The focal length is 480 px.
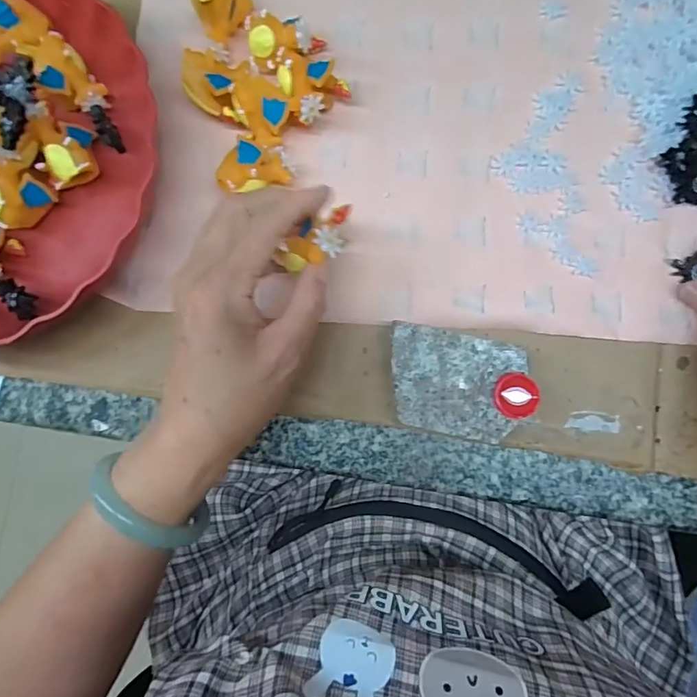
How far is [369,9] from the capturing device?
1.056 feet

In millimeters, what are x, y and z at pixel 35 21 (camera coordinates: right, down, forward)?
(-198, -207, 309)

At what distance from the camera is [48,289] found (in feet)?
1.058

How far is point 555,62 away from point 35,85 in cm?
33.2

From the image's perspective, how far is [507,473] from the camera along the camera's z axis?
0.981ft

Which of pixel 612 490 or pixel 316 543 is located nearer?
pixel 612 490

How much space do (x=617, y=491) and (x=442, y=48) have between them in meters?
0.308

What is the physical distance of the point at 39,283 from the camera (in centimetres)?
32.3

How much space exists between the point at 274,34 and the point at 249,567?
0.360 meters

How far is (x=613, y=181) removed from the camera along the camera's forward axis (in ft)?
0.978

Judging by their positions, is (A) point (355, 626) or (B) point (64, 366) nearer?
(A) point (355, 626)

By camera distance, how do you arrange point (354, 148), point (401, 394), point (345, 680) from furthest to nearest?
point (354, 148) > point (401, 394) > point (345, 680)

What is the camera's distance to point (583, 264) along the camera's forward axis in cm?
29.4

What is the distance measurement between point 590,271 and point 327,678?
10.27 inches

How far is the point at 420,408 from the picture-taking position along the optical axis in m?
0.282

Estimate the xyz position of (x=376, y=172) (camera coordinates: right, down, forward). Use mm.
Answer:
(19, -115, 312)

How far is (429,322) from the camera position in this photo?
0.300m

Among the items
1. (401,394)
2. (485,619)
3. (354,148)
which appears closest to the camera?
(485,619)

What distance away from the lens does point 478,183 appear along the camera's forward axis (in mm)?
306

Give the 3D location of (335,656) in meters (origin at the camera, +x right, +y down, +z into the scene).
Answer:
(-0.005, 0.130, 0.204)

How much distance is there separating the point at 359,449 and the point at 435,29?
283mm

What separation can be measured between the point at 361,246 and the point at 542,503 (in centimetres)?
19.8

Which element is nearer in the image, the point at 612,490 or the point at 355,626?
the point at 355,626
